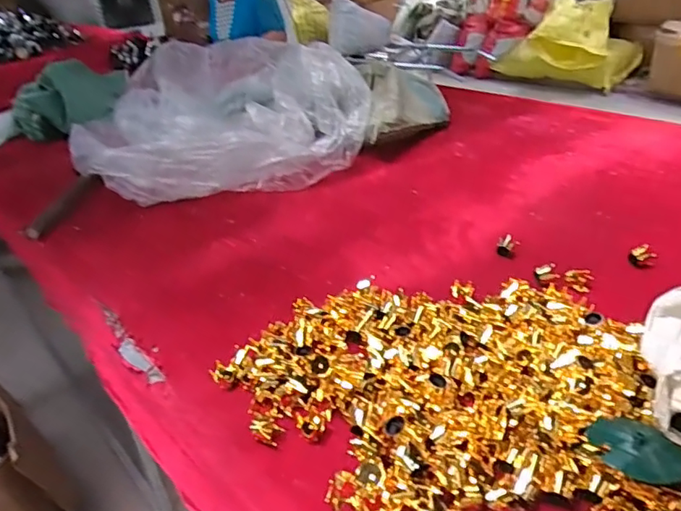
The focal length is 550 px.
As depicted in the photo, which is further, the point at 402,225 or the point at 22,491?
the point at 22,491

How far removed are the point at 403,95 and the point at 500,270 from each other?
642 mm

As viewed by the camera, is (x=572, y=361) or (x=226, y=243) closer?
(x=572, y=361)

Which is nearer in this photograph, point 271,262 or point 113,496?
point 271,262

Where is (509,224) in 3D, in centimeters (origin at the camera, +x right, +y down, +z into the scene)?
(28.1, -5.2, 90.3)

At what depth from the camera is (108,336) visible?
70.8 centimetres

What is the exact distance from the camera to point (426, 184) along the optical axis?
1.07m

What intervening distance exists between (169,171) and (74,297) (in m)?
0.39

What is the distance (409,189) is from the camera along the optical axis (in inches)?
41.32

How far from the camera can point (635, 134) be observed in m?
1.19

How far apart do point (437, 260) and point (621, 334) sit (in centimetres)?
28.2

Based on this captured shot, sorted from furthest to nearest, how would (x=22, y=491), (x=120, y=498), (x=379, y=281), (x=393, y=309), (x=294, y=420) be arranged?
(x=120, y=498) → (x=22, y=491) → (x=379, y=281) → (x=393, y=309) → (x=294, y=420)

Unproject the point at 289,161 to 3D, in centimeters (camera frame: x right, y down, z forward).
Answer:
(-10.1, -18.6, 107.6)

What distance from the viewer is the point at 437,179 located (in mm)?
1081

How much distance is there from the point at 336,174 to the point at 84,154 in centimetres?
49.7

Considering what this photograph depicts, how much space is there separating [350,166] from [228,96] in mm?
364

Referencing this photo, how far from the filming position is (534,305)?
0.67m

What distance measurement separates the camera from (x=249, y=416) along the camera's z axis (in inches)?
21.87

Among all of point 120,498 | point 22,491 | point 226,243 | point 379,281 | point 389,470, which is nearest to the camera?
point 389,470

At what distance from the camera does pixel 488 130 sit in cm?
131.2

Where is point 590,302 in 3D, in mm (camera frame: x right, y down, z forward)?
(312, 58, 678)

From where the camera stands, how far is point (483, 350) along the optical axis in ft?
1.95

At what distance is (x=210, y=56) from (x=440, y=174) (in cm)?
64.4
